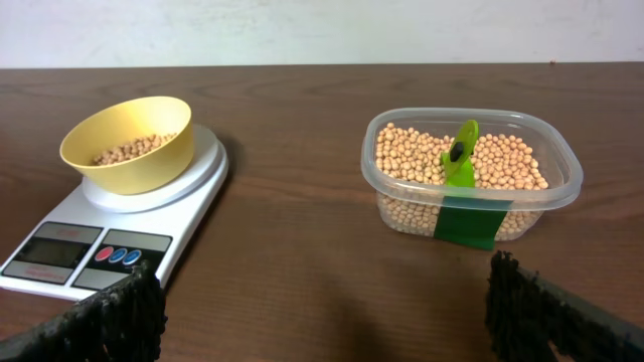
Prompt: How far should you strafe to line up with the pale yellow bowl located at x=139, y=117?
Options: 7.7 inches left | 7.7 inches right
Response: 7.7 inches left

Prompt: How much does the wrist need to advance for the fingertips to be even with the white scale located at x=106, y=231?
Options: 3.4 inches | 6.8 inches
Response: 6.8 inches

Prompt: how far forward along the tool axis is the pale yellow bowl relative to the finger tips
Options: 23.1 inches | 10.8 inches
Response: 10.8 inches

Prompt: How much lateral travel brings the tool tip in line with the white scale?
Options: 7.6 inches left | 7.6 inches right
Response: 7.6 inches left

